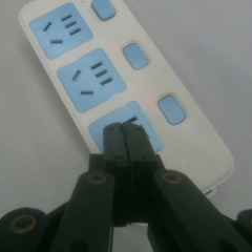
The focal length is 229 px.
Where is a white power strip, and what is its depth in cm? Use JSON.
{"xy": [121, 84], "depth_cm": 14.3}
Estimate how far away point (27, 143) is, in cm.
16.7
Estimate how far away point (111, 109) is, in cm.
13.9
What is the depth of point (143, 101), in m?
0.140
